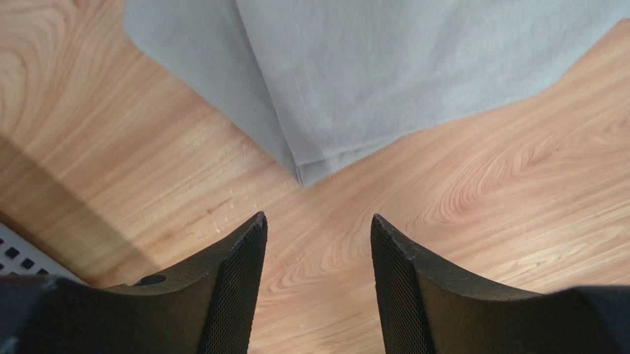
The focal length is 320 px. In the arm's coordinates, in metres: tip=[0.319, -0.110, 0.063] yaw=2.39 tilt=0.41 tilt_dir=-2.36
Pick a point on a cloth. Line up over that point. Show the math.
Cloth: at (331, 75)
Going straight down, the gripper lands at: (317, 172)
Offset right in the image: about 0.007 m
Offset up in the image: about 0.057 m
Image right, in the arm's axes = (cos(yaw), sin(yaw)) = (cos(2.39), sin(2.39)) = (-0.731, 0.683)
Image up, in the arm's axes = (-sin(yaw), cos(yaw)) = (-0.683, -0.731)
Move = offset right * image right + offset up * image up = 0.007 * (-0.731, 0.683) + 0.057 * (-0.683, -0.731) = (-0.044, -0.037) m
Goal = tip + move = (0.319, -0.110) + (-0.044, -0.037) = (0.275, -0.147) m
Length of the move = sqrt((-0.044)^2 + (-0.037)^2) = 0.057 m
Lined up to begin with (within 0.02 m)? 0.057 >= 0.02, so no
